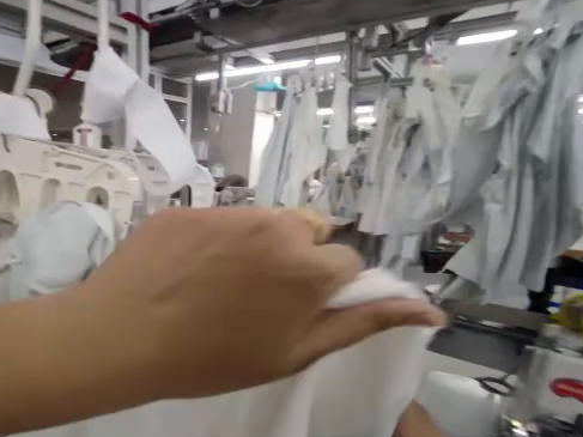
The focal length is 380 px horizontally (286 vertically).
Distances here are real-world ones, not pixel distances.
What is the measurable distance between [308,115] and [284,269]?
1899 millimetres

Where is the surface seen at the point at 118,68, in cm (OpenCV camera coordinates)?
(-15.8, -18.3, 33.1)

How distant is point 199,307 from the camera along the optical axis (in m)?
0.112

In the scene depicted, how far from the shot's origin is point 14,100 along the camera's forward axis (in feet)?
0.964

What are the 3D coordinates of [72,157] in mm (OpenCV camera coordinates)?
(-191, -72, 302)

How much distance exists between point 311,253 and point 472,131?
4.484ft

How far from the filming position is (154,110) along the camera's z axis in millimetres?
335

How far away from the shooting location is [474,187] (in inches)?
60.74

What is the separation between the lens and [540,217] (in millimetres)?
1385

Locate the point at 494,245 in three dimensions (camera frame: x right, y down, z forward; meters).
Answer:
(0.635, 0.123, 1.454)

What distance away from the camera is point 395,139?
7.378ft

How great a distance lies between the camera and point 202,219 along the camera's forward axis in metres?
0.128

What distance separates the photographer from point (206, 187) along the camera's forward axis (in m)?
0.383

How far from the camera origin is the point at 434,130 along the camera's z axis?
71.46 inches
